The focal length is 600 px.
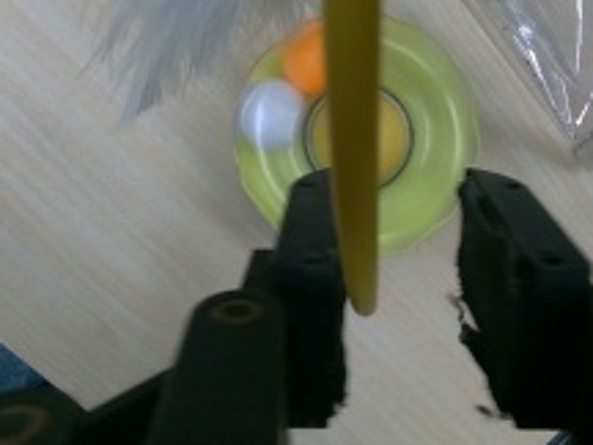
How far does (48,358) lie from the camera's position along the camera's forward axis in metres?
0.271

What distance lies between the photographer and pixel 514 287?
0.261ft

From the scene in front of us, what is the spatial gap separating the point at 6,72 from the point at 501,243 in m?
0.220

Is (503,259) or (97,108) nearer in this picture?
(503,259)

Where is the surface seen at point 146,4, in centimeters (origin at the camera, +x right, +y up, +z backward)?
(-5.9, 8.7, -23.8)

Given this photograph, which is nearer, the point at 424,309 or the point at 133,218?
the point at 133,218

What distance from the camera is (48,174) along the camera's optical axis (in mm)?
252

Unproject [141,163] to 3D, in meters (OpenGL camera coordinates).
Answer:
(-0.064, 0.025, -0.253)

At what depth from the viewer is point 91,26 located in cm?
23.8

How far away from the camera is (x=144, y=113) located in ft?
0.815

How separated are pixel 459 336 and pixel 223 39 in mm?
173

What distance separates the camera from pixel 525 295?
0.077m

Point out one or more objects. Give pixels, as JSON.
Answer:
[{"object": "ring toy", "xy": [415, 146]}, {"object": "yellow wand", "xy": [352, 59]}]

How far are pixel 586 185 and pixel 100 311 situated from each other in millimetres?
228

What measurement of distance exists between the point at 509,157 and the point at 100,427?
0.235 meters

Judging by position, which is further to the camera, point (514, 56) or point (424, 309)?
point (424, 309)

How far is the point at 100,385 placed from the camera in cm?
27.6

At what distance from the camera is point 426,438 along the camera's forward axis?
29.6 cm
